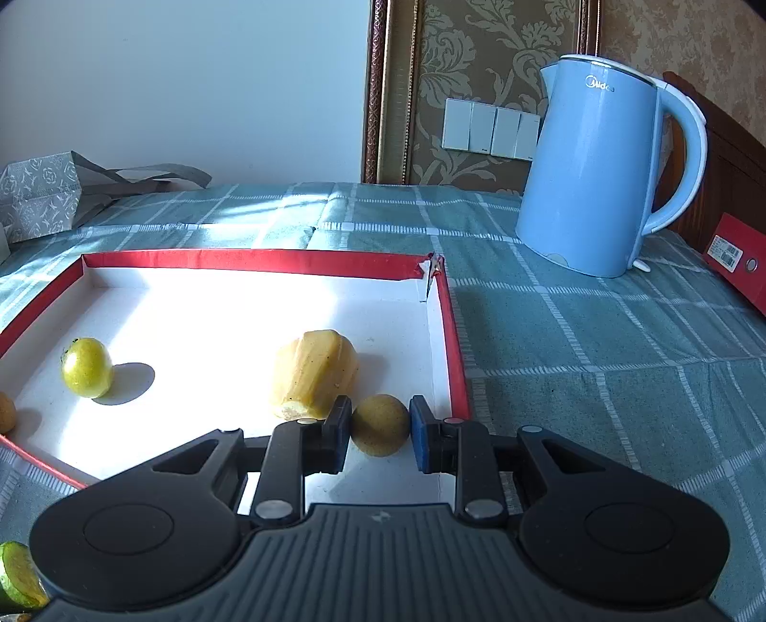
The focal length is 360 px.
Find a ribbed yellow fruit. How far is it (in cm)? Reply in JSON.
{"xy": [314, 373], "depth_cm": 16.6}
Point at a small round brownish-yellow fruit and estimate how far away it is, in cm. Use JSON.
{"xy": [380, 425], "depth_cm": 12.8}
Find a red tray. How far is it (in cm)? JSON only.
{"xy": [453, 335], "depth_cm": 18.2}
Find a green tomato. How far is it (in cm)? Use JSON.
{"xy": [86, 366], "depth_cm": 14.8}
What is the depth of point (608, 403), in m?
0.193
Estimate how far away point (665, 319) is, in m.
0.278
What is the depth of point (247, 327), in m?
0.224
